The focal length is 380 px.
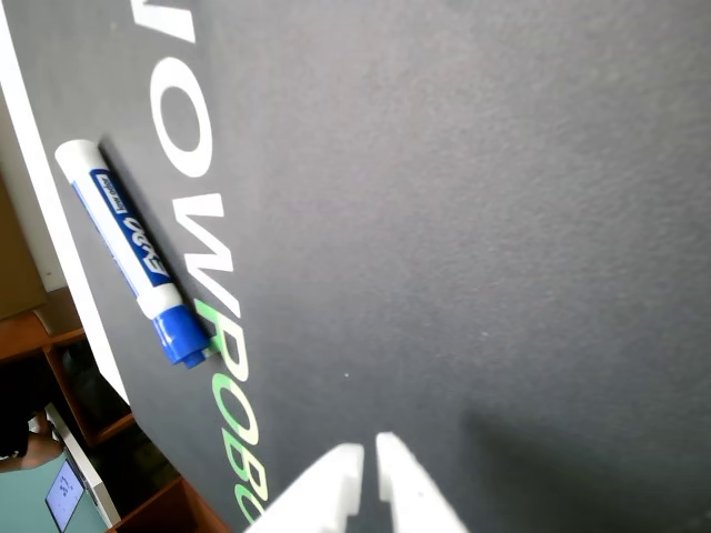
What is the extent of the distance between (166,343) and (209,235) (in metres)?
0.061

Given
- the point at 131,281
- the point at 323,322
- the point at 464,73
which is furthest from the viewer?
the point at 131,281

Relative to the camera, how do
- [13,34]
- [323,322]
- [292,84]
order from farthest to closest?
[13,34]
[323,322]
[292,84]

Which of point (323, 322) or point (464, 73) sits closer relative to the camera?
point (464, 73)

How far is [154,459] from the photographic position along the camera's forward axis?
6.251ft

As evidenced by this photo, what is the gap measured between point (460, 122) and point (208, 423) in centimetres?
22.2

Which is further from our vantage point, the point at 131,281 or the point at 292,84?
the point at 131,281

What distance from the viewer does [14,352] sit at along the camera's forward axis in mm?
1179

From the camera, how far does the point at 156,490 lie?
6.094 feet

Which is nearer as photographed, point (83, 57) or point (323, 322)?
point (323, 322)

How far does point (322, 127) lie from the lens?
0.093 m

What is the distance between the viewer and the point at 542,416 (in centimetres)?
8.1

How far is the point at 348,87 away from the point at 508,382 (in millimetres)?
73

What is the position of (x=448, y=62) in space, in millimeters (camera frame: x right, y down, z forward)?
(17, -37, 69)

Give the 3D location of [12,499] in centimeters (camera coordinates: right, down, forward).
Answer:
(-148.7, 99.4, 162.3)

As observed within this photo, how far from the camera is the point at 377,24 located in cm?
7.5

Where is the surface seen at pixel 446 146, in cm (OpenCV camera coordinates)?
(1.8, -2.4, 7.4)

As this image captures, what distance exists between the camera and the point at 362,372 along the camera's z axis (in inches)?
4.53

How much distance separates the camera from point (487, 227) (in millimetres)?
74

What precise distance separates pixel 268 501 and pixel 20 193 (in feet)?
1.962

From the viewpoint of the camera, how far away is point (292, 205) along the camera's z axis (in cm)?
11.0

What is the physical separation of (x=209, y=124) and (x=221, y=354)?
0.341ft

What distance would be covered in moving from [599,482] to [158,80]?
169 mm
